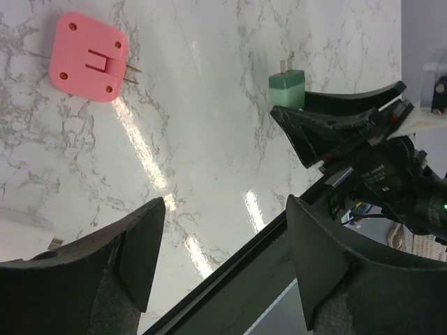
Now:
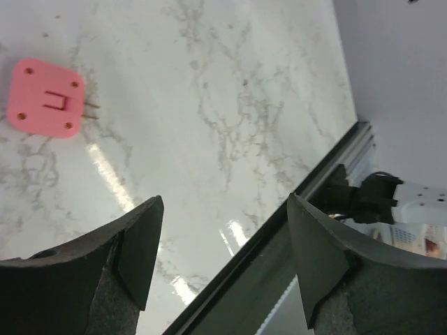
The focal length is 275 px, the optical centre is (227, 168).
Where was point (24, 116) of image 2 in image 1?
[66, 76]
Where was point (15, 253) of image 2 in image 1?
[52, 213]
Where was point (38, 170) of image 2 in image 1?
[76, 133]
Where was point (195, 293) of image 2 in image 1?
[215, 266]
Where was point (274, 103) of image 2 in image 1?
[318, 80]
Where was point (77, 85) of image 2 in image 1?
[120, 45]
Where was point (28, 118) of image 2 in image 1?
[70, 79]
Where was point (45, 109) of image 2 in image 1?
[86, 69]
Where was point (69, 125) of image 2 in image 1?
[110, 89]
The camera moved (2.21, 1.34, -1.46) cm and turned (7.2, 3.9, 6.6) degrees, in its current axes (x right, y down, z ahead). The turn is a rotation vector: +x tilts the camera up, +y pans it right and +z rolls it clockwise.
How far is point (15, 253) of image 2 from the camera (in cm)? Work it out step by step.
In image 1: (52, 213)
Lens distortion: small
Corrected for the turn = (52, 213) rotated by (-7.2, -3.9, -6.6) degrees = (27, 275)
Shift in y = 275 − 253 = 22 px
Pixels from centre = 275 − 168 = 107 px
Depth = (focal length × move down − pixels from centre × move ahead) ÷ shift = (275 × 1.34 − 107 × (-1.46)) ÷ 22 = (368.5 − (-156.22)) ÷ 22 = 524.72 ÷ 22 = 23.9 cm
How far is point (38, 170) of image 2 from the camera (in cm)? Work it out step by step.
In image 1: (76, 133)
Lens distortion: small
Corrected for the turn = (76, 133) rotated by (-7.2, -3.9, -6.6) degrees = (50, 186)
Shift in y = 186 − 170 = 16 px
Pixels from centre = 186 − 168 = 18 px
Depth = (focal length × move down − pixels from centre × move ahead) ÷ shift = (275 × 1.34 − 18 × (-1.46)) ÷ 16 = (368.5 − (-26.28)) ÷ 16 = 394.78 ÷ 16 = 24.7 cm
